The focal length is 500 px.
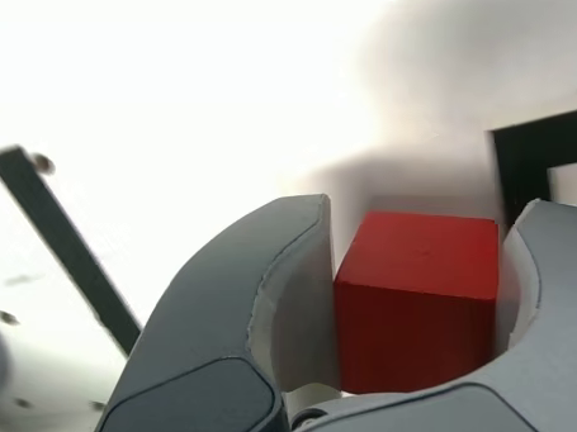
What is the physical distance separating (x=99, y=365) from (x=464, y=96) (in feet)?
0.730

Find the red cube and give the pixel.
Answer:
(420, 298)

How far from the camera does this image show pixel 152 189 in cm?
20.1

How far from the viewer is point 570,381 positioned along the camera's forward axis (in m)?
0.059

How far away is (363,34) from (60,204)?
143 millimetres

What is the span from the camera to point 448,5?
0.478 feet

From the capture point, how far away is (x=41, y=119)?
0.197 meters

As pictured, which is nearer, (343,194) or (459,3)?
(459,3)

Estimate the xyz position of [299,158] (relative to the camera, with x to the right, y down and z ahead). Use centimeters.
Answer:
(0.4, -2.0, 18.0)

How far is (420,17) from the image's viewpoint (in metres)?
0.149

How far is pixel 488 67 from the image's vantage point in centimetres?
15.1

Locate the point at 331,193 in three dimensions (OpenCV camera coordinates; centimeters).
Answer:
(1.6, -0.8, 18.4)

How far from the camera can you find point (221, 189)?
194 millimetres

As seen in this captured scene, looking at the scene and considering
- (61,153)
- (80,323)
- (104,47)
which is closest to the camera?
(104,47)

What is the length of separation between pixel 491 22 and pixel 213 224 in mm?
123

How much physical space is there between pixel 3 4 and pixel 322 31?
0.109 metres

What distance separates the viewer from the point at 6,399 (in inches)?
11.74

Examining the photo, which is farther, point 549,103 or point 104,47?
point 104,47
